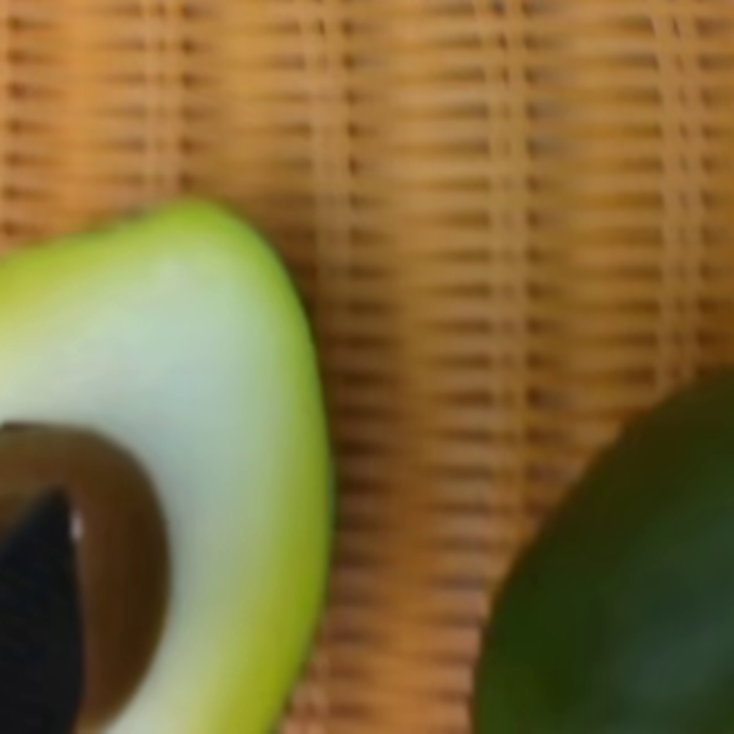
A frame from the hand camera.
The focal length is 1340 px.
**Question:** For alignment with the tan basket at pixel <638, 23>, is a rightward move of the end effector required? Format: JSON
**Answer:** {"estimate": true}

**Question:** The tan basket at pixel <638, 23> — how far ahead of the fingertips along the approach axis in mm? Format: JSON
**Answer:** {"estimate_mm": 109}

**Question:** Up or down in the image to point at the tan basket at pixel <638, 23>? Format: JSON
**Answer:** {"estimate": "up"}

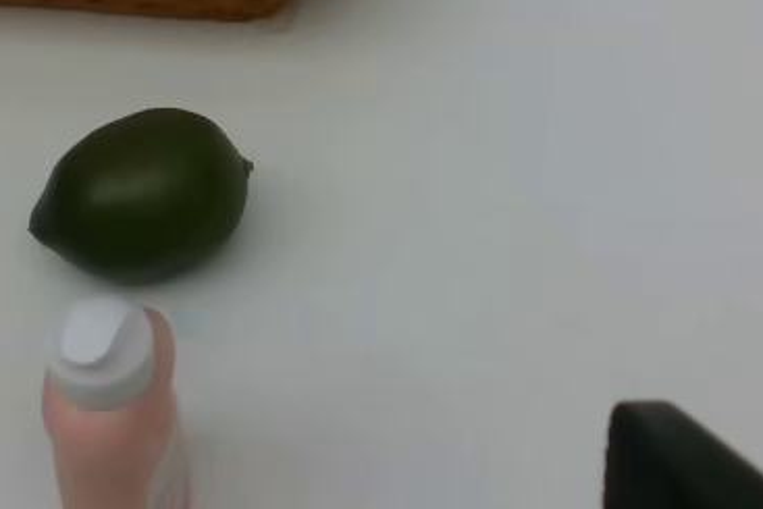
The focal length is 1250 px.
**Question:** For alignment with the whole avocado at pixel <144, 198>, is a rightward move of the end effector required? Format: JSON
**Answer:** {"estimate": false}

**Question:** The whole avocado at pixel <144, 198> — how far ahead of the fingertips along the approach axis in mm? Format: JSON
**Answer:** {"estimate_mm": 284}

